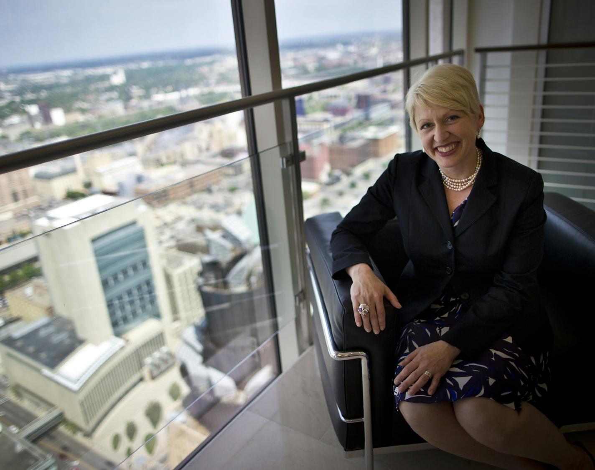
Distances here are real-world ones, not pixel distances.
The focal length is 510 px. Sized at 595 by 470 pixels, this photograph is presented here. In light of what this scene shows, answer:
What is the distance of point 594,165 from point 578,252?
2.89m

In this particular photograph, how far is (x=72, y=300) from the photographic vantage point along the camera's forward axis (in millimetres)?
1356

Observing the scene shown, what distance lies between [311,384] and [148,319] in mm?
932

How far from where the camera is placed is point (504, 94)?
15.3 ft

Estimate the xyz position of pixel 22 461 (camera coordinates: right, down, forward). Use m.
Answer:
(-0.69, 0.57, 1.28)

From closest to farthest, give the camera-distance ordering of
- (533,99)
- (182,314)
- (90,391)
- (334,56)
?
(90,391), (182,314), (334,56), (533,99)

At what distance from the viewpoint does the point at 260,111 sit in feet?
7.46

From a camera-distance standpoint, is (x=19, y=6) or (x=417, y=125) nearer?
(x=417, y=125)

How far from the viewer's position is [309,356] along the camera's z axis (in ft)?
8.09

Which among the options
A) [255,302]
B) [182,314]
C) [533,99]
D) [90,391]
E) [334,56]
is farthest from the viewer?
[533,99]

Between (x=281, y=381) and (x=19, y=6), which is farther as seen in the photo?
(x=281, y=381)

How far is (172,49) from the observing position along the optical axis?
2656 millimetres

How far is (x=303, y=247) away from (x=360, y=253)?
30.5 inches

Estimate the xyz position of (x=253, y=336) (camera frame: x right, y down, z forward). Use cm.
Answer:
(-18, 43, 214)

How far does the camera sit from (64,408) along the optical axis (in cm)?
136

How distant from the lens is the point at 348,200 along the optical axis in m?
3.16

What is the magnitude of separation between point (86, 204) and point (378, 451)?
1.23m

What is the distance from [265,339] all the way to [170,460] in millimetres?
595

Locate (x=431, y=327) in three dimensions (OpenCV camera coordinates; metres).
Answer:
(0.41, 0.28, 1.56)

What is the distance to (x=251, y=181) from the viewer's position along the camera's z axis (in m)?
2.01

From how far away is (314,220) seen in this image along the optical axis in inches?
80.4

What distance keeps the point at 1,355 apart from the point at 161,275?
0.54 m

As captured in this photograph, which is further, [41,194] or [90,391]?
[41,194]
